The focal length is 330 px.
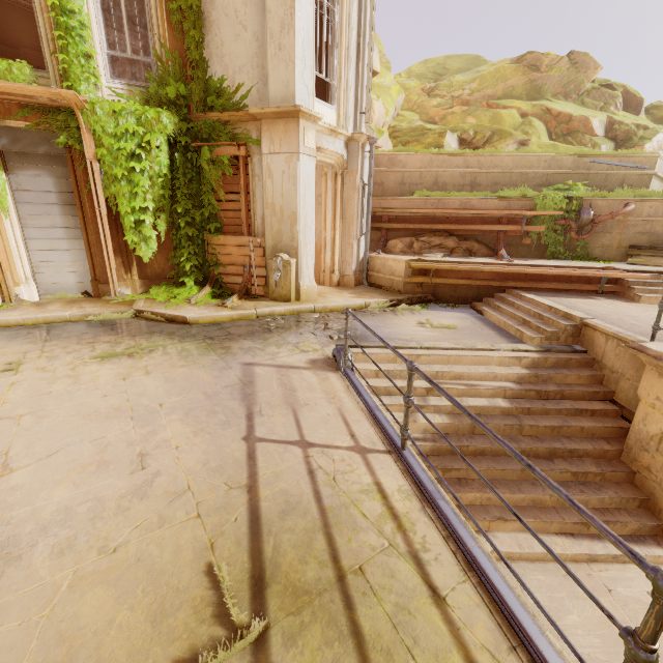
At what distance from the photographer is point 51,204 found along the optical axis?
26.5 feet

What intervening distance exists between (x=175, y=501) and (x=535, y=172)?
569 inches

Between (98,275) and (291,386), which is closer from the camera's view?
(291,386)

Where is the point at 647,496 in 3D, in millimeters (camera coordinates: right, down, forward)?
(4501, 2350, 4715)

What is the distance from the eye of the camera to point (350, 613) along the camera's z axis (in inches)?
79.1

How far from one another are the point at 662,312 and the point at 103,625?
7.51m

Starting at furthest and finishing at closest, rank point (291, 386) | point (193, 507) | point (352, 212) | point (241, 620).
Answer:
point (352, 212) → point (291, 386) → point (193, 507) → point (241, 620)

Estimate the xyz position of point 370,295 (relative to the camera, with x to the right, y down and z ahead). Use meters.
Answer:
(1.16, -1.06, 9.88)

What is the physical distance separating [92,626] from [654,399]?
21.6 feet

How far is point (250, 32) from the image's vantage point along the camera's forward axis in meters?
7.67

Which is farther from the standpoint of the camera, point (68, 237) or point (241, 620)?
point (68, 237)

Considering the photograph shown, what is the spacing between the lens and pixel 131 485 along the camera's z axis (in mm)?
2930

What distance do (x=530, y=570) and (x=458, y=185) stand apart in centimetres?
1197

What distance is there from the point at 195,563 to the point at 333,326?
5444 millimetres

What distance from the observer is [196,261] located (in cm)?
913

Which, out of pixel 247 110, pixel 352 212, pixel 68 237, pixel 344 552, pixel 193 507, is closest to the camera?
pixel 344 552

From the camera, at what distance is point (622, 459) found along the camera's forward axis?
17.0ft

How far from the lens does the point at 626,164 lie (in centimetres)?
1165

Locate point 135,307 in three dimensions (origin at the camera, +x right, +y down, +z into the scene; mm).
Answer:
(-4659, -578, 7867)

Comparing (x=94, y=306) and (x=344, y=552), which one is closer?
(x=344, y=552)

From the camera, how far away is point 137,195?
27.3 ft

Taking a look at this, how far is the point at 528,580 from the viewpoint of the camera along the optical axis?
4105 millimetres

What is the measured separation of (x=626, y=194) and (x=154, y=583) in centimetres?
1473
